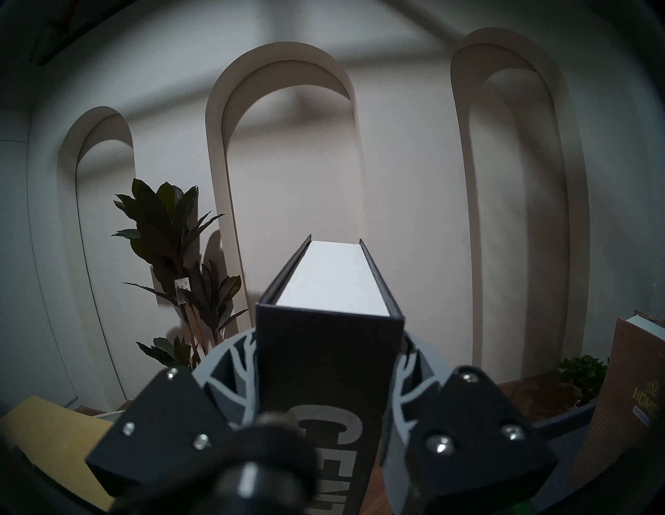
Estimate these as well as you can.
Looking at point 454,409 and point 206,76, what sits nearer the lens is point 454,409.
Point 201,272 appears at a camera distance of 1.32 m.
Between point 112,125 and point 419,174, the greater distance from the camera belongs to point 112,125.
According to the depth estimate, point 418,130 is 1.19 m from the camera.
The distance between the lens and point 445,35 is 1.10 m.
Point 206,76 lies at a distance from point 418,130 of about 1.16 m.
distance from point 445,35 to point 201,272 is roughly 1.80 m
